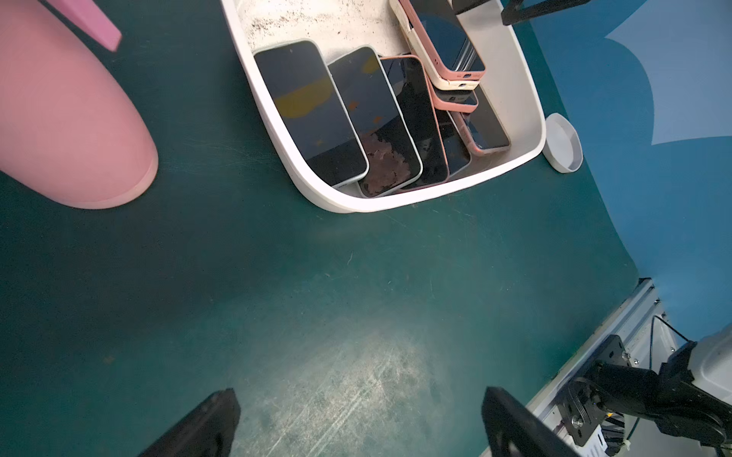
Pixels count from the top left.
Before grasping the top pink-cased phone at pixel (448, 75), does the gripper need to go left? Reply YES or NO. NO
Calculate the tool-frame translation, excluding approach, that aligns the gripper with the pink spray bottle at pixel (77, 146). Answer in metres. 0.15 to the left, 0.07 up
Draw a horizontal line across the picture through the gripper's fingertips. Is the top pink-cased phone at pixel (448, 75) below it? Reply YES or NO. NO
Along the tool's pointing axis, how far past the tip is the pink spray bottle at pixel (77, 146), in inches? 3
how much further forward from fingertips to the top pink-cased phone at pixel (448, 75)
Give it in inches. 11
